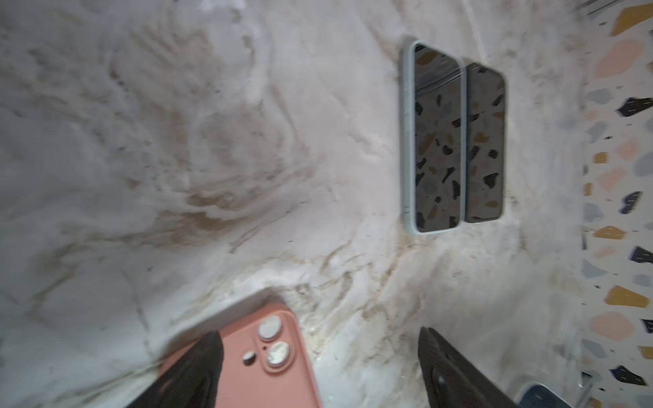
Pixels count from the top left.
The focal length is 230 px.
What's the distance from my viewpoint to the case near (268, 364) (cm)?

~14.3 cm

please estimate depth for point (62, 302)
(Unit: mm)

~98 mm

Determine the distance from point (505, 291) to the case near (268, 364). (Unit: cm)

~31.1 cm

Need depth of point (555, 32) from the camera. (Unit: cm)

~35.2 cm

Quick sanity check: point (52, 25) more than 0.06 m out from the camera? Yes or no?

yes

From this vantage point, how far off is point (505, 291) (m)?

~0.296 m

